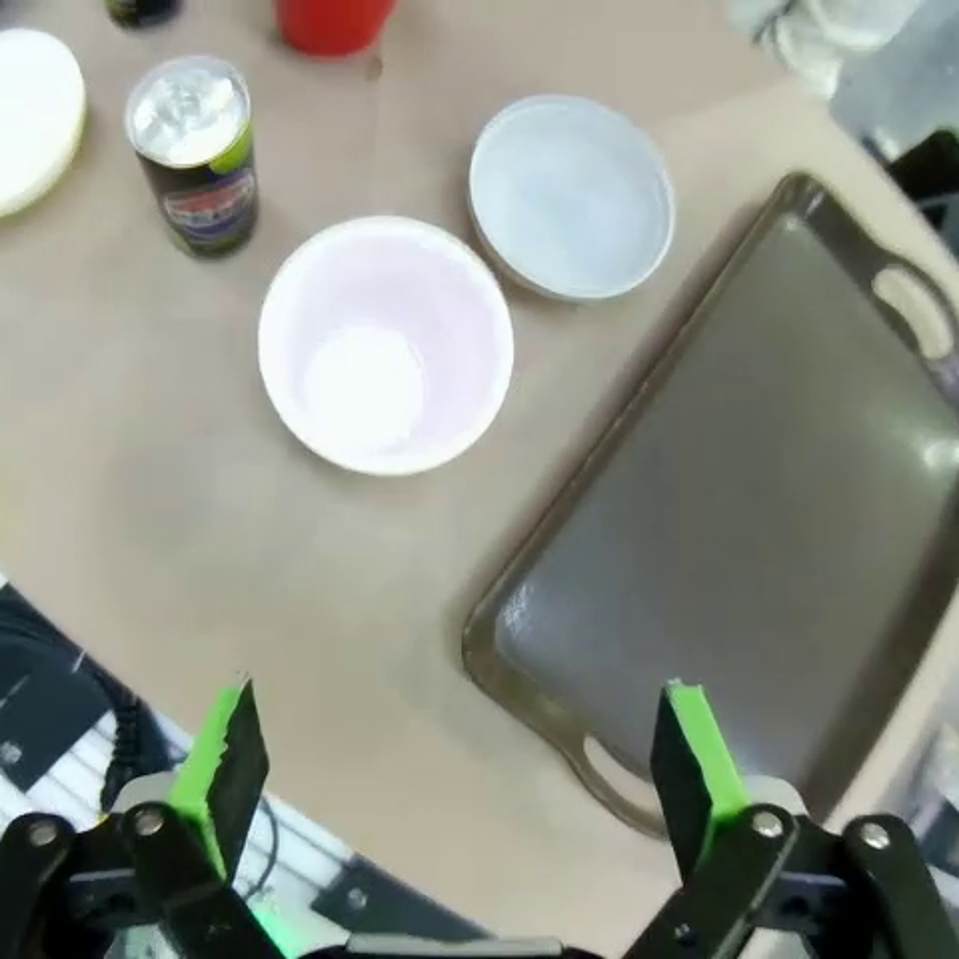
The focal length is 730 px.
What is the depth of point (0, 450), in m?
0.342
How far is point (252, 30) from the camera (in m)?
0.366
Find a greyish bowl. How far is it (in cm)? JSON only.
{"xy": [570, 194], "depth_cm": 39.8}
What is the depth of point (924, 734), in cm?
141.8
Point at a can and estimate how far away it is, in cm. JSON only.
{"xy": [196, 154], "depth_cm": 25.0}
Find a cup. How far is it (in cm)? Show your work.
Location: (386, 342)
Edges: (385, 216), (385, 472)
Span in pixels = 472 - 216 = 256 px
Physical span ≈ 12.7 cm
Distance = focal length × physical span / span in pixels = 730 × 12.7 / 256 = 36.2 cm
